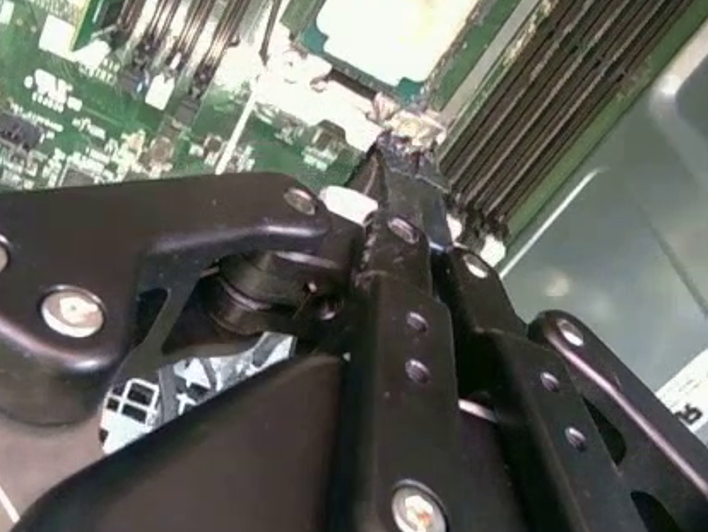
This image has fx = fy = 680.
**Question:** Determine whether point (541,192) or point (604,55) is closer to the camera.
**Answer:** point (604,55)

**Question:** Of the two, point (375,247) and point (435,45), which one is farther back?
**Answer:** point (435,45)

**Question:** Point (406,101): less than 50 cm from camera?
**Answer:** yes

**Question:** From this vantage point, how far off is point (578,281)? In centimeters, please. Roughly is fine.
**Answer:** 23

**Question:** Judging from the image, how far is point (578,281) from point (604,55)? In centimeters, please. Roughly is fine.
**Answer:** 8

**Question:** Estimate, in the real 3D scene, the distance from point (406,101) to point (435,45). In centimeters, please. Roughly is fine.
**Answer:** 2

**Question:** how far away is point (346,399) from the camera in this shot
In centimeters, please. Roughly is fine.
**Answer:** 8

